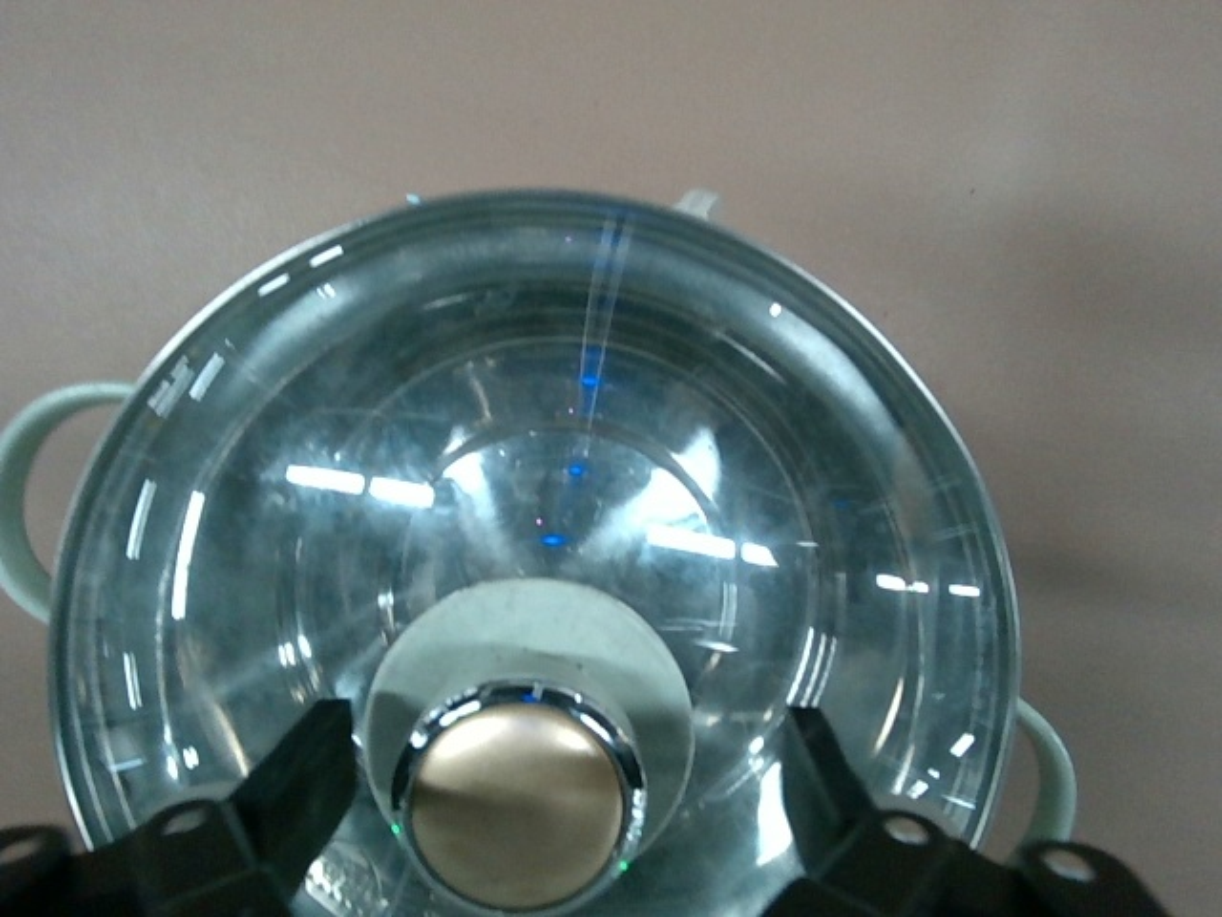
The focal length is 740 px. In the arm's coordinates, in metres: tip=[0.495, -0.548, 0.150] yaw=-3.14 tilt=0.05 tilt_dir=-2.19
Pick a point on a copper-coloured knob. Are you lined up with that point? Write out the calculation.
Copper-coloured knob: at (520, 812)
Where the gripper would land: (570, 746)
Gap right in the image ≈ -0.008 m
Gap up in the image ≈ 0.002 m
Image right, in the arm's axes = (cos(yaw), sin(yaw)) = (cos(-3.14), sin(-3.14)) = (-1.000, -0.002)
Image up, in the arm's axes = (-sin(yaw), cos(yaw)) = (0.002, -1.000)
Move = gap right * image right + gap up * image up = -0.008 * (-1.000, -0.002) + 0.002 * (0.002, -1.000) = (0.008, -0.002) m
Goal = tip + move = (0.495, -0.548) + (0.008, -0.002) = (0.503, -0.550) m
Distance to move = sqrt(0.008^2 + (-0.002)^2) = 0.008 m
Lined up (within 0.02 m)? 0.008 < 0.02, so yes
